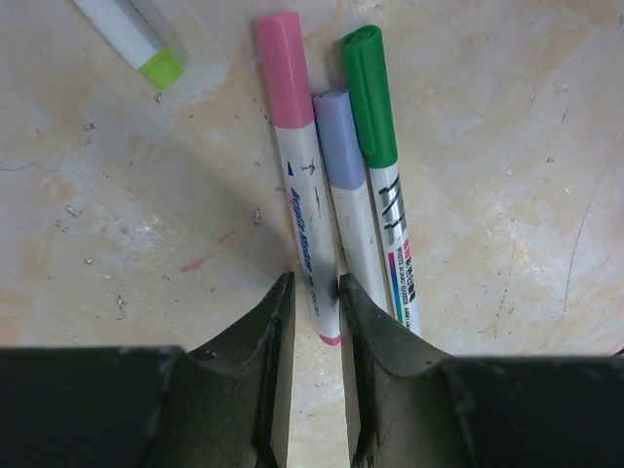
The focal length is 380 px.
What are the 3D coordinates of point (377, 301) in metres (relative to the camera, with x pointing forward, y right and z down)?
(0.157, 0.025, 0.028)

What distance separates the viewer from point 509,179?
152 millimetres

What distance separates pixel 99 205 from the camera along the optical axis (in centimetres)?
12.3

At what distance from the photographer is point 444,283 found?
0.172 m

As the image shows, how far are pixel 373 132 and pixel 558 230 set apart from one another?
110 mm

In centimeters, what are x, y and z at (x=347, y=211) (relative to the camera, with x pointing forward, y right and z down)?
(13.4, 1.1, -0.8)

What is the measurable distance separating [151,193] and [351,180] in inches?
2.60

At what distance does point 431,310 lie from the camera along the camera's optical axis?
0.178 m

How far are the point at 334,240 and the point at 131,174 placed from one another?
0.074 metres

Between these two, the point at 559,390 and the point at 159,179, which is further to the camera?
the point at 159,179

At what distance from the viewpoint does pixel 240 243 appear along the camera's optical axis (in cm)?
14.0

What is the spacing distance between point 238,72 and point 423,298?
12.2 cm

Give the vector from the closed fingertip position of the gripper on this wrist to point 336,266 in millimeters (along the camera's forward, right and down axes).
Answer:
(3, 7, -6)

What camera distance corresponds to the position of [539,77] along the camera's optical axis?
0.440 feet

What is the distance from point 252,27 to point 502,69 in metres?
0.085

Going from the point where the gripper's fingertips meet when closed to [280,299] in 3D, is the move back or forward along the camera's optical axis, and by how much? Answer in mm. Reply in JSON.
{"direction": "back", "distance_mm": 37}

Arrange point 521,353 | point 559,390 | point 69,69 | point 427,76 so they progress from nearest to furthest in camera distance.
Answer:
point 559,390 → point 69,69 → point 427,76 → point 521,353

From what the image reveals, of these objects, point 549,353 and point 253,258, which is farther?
point 549,353

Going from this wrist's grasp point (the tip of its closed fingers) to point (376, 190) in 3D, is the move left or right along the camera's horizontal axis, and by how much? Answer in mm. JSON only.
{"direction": "right", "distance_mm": 20}

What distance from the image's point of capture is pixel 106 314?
0.468 ft

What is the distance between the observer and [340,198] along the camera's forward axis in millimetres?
132

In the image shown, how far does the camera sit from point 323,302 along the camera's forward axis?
15.1 centimetres

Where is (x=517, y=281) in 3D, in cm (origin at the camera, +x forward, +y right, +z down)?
(18.2, 9.6, 2.2)

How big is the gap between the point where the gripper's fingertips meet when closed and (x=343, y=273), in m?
0.012

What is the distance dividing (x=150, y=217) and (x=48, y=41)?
0.056m

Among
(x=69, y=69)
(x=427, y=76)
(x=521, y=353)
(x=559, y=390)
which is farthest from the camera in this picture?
(x=521, y=353)
